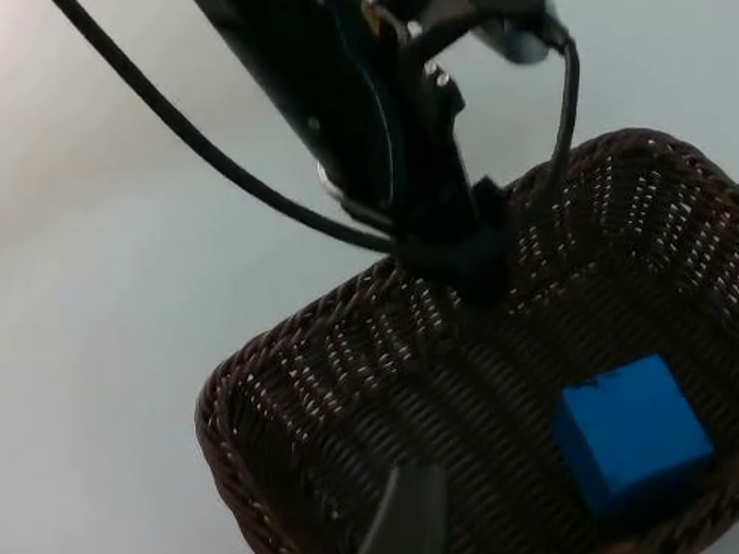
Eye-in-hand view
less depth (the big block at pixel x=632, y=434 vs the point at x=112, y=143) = The big block at pixel x=632, y=434
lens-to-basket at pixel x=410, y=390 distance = 48.6 cm
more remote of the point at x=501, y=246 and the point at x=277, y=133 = The point at x=277, y=133
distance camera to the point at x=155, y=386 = 51.4 cm
